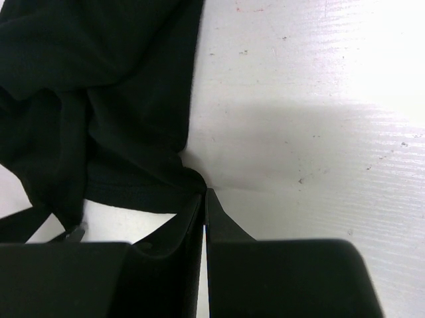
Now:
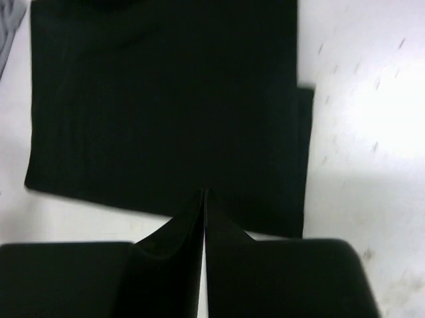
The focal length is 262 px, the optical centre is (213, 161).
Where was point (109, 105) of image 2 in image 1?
out of view
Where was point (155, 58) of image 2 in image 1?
out of view
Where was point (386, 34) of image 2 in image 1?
out of view
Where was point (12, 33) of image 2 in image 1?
out of view
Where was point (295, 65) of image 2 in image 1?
out of view
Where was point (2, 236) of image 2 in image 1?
out of view
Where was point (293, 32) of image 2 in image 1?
out of view
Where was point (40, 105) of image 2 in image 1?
out of view
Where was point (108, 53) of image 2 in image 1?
out of view
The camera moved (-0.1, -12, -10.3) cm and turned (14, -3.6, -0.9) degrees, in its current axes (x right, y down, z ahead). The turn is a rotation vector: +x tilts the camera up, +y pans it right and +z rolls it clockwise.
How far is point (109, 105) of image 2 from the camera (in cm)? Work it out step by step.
Match in image 1: out of view, so can't triangulate
Depth ~ 32.6 cm
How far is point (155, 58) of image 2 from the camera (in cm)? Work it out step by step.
Match in image 1: out of view, so can't triangulate
Depth ~ 28.6 cm
